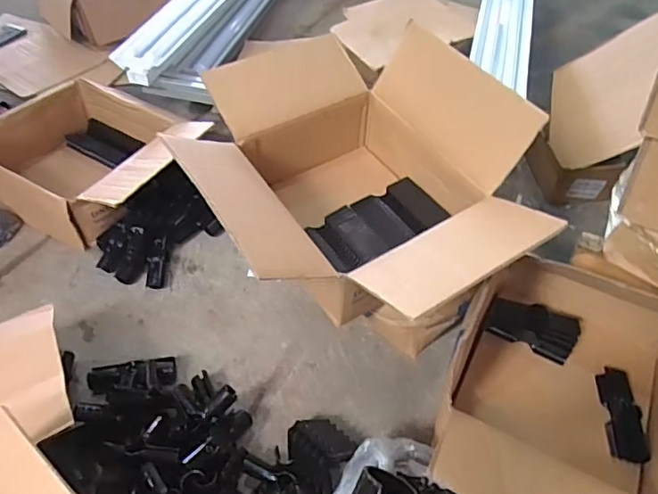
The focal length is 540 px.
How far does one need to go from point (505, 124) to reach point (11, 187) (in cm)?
93.0

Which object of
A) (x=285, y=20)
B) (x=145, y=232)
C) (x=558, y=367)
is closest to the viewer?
(x=558, y=367)

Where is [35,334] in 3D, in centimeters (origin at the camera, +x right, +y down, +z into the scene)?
(-41.6, 12.4, 76.5)

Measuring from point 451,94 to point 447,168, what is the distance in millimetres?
117

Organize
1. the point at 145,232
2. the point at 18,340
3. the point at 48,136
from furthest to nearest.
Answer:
1. the point at 48,136
2. the point at 145,232
3. the point at 18,340

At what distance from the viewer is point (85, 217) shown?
40.04 inches

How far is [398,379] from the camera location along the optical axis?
34.96 inches

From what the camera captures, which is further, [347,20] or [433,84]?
[347,20]

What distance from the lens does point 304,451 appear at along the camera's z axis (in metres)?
0.768

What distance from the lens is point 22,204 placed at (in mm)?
1079

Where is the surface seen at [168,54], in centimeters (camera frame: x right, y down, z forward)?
(-34.9, -41.7, 117.4)

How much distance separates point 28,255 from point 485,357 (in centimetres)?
86.7

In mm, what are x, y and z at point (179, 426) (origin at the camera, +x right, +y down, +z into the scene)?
(-215, 259, 779)

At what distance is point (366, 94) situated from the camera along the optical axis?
95.6 centimetres

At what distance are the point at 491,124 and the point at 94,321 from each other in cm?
73.3

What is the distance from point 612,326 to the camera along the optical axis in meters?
0.879

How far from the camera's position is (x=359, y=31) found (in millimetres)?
1373

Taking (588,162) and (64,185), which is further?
(64,185)

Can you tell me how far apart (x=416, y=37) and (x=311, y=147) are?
25.8 cm

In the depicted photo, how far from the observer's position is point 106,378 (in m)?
0.847

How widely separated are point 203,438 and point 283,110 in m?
0.528

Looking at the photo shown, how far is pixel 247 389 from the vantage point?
0.870m

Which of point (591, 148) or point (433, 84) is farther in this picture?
point (591, 148)
